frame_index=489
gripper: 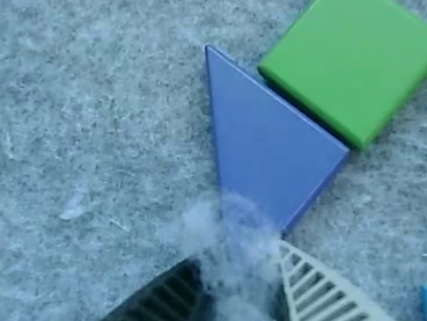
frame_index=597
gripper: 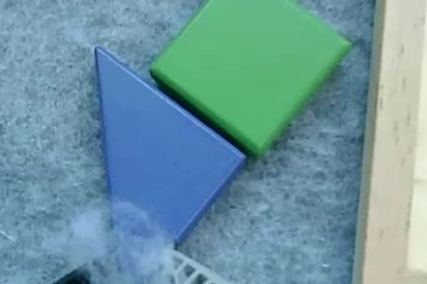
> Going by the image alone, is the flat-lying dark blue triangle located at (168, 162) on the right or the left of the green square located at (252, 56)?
Left
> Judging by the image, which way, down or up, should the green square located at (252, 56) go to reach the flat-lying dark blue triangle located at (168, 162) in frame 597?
Down
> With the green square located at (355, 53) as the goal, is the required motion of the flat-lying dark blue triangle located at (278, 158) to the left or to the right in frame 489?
Right
